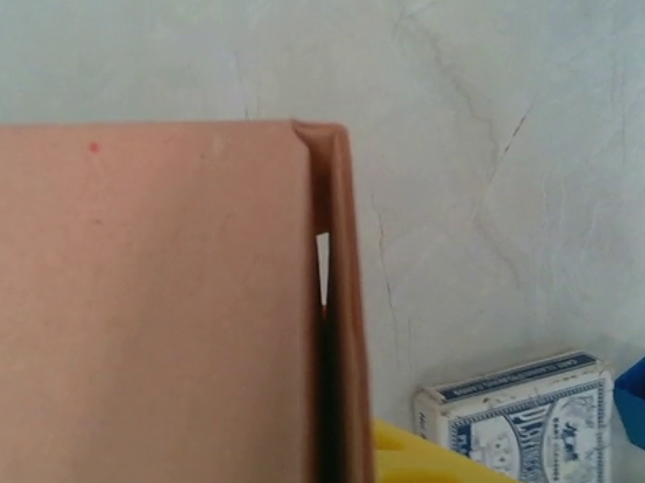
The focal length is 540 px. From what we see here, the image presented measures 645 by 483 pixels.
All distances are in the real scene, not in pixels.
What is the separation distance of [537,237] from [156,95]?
16.8cm

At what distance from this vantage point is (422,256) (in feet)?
0.722

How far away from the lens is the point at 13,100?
16.3 centimetres

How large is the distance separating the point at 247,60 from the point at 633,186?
18.9 centimetres

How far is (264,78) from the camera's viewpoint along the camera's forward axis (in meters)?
0.189

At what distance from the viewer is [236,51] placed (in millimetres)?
184

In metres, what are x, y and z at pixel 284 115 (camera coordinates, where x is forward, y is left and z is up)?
(0.193, 0.014, 0.045)

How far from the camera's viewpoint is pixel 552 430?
0.232m

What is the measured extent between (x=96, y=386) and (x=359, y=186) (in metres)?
0.162

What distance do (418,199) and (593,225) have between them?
0.306ft

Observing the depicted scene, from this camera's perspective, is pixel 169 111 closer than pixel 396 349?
Yes

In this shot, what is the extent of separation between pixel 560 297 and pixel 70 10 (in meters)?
0.227

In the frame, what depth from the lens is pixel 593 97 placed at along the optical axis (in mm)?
239

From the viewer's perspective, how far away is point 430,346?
22.7 cm

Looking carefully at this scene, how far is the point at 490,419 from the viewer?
0.719ft

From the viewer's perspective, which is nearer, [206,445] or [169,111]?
[206,445]

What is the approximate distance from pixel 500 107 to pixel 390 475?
0.615ft

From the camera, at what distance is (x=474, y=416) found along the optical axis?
216 millimetres

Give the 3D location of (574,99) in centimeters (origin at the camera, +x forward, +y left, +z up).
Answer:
(23.5, -11.0, 6.2)

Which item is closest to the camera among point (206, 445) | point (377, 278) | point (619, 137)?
point (206, 445)

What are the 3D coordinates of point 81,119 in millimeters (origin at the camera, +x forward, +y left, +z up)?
(171, 77, 39)

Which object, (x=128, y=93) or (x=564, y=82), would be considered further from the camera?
(x=564, y=82)

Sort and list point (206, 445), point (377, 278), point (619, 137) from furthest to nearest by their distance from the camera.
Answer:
point (619, 137)
point (377, 278)
point (206, 445)
